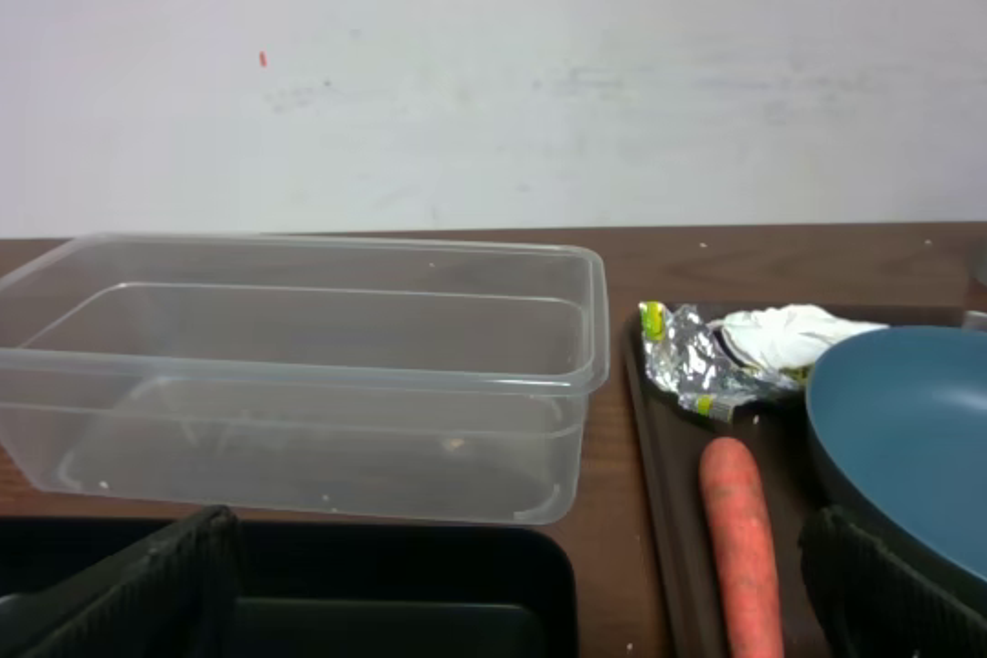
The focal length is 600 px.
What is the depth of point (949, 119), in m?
0.575
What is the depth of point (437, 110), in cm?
55.3
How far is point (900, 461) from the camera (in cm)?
32.7
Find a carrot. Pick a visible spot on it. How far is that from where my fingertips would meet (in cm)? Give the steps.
Where the fingertips would meet: pixel (521, 540), depth ≈ 9.5 cm
Carrot: pixel (732, 485), depth ≈ 28.3 cm
Ahead = object depth - fingertip depth = 28.3 - 9.5 = 18.8 cm
Right of the fingertips ≈ 9.9 cm
Down from the fingertips ≈ 4.1 cm
Total distance = √(ahead² + right² + down²) = √(18.8² + 9.9² + 4.1²) = 21.6 cm
